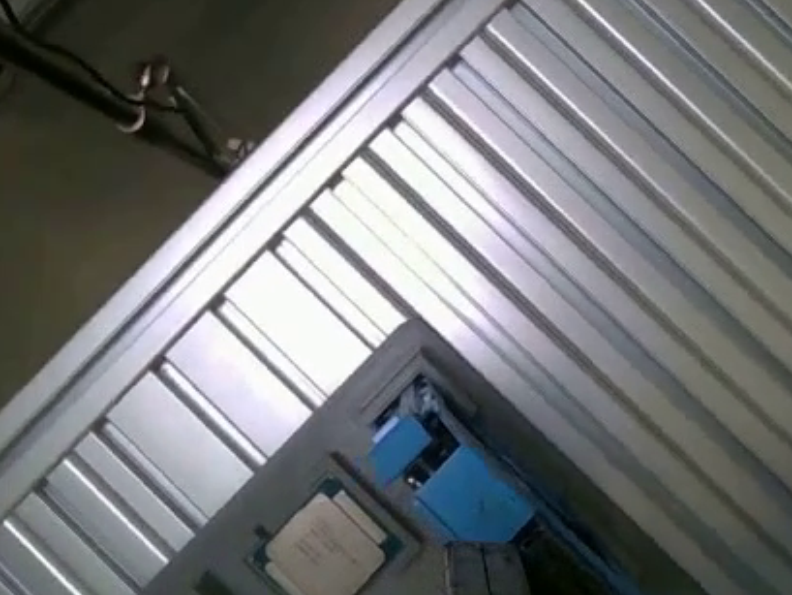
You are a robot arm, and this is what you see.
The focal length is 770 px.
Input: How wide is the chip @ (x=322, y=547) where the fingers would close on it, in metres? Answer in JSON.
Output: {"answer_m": 0.048}
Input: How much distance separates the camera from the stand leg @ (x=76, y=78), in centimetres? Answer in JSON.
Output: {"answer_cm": 42.6}
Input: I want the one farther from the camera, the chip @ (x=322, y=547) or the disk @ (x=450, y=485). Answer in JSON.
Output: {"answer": "chip"}
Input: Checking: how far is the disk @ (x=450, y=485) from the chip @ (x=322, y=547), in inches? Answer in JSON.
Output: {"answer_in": 6.2}
